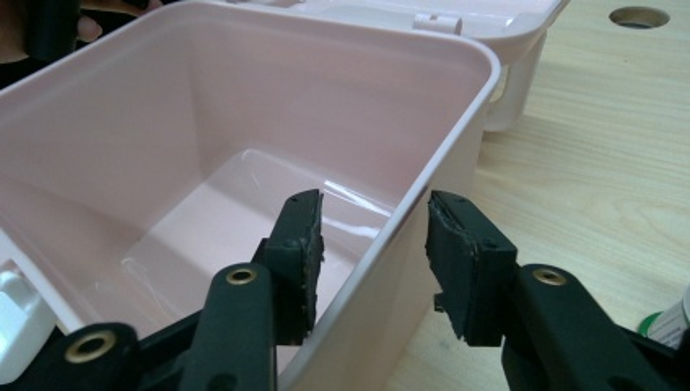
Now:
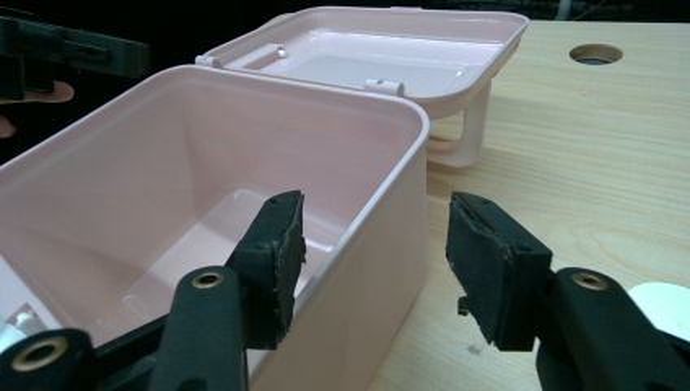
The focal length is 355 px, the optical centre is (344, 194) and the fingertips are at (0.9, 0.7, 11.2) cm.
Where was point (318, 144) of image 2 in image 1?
[349, 97]
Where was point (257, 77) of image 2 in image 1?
[282, 13]
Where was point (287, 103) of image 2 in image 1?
[316, 45]
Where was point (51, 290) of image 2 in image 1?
[42, 249]
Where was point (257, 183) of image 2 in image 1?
[269, 142]
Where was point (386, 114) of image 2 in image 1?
[444, 58]
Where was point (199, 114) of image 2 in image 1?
[208, 60]
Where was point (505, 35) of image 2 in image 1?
out of view
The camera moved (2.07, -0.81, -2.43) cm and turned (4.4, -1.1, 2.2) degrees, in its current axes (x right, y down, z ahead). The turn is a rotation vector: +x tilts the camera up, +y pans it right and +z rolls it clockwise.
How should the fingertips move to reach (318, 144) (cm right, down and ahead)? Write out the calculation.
In image 1: (349, 97)
Lens distortion: small
Corrected for the turn = (349, 97) rotated by (-4.4, 1.1, -2.2) degrees = (353, 125)
Shift in x = 353 − 318 = 35 px
Pixels from centre = 353 − 344 = 9 px
Depth = (focal length × move right − pixels from centre × move ahead) ÷ shift = (355 × 2.07 − 9 × (-2.43)) ÷ 35 = (734.85 − (-21.87)) ÷ 35 = 756.72 ÷ 35 = 21.6 cm
Right of the camera = (x − centre x) × depth ÷ focal length = (318 − 344) × 21.6 ÷ 355 = -1.6 cm
Down from the camera = (y − centre y) × depth ÷ focal length = (144 − 194) × 21.6 ÷ 355 = -3.0 cm
From the fingertips = (right, down, depth) − fingertips = (-1.6, -3.0, 21.6) − (0.9, 0.7, 11.2) = (-2.5, -3.7, 10.4) cm
Would the fingertips close on that exact spot? no
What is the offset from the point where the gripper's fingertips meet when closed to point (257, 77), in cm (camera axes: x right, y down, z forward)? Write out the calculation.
In image 1: (282, 13)
Lens distortion: small
Corrected for the turn = (282, 13) rotated by (-4.4, 1.1, -2.2) degrees = (285, 49)
Shift in x = 285 − 257 = 28 px
Pixels from centre = 285 − 344 = -59 px
Depth = (focal length × move right − pixels from centre × move ahead) ÷ shift = (355 × 2.07 − (-59) × (-2.43)) ÷ 28 = (734.85 − 143.37) ÷ 28 = 591.48 ÷ 28 = 21.1 cm
Right of the camera = (x − centre x) × depth ÷ focal length = (257 − 344) × 21.1 ÷ 355 = -5.2 cm
Down from the camera = (y − centre y) × depth ÷ focal length = (77 − 194) × 21.1 ÷ 355 = -7.0 cm
From the fingertips = (right, down, depth) − fingertips = (-5.2, -7.0, 21.1) − (0.9, 0.7, 11.2) = (-6.1, -7.7, 9.9) cm
Would the fingertips close on that exact spot? no
